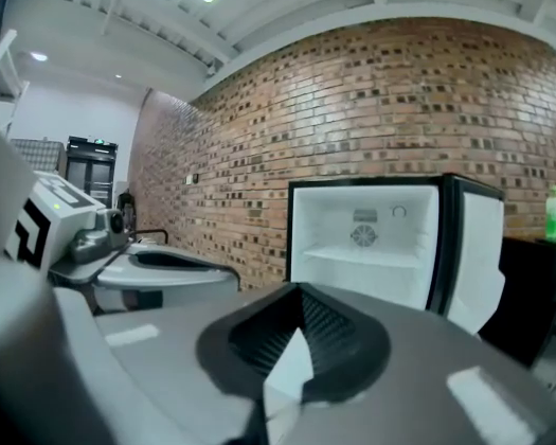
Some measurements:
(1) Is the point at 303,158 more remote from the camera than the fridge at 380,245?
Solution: Yes
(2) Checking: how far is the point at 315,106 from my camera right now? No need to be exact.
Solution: 79 cm
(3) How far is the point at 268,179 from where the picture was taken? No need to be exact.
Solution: 102 cm
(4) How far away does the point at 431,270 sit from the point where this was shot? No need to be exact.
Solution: 27 cm
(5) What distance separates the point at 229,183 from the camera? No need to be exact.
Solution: 125 cm
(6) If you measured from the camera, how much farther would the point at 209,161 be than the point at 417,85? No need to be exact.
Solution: 96 cm
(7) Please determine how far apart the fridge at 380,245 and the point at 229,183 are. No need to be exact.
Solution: 113 cm
